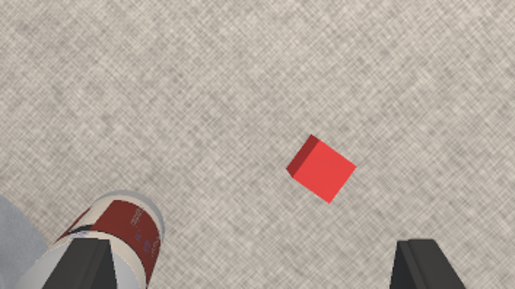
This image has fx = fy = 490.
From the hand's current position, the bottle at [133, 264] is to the left.
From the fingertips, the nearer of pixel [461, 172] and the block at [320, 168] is the block at [320, 168].
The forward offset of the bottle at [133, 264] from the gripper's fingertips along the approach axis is 9.7 centimetres.
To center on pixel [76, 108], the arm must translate left.
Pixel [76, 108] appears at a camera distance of 32.9 centimetres.
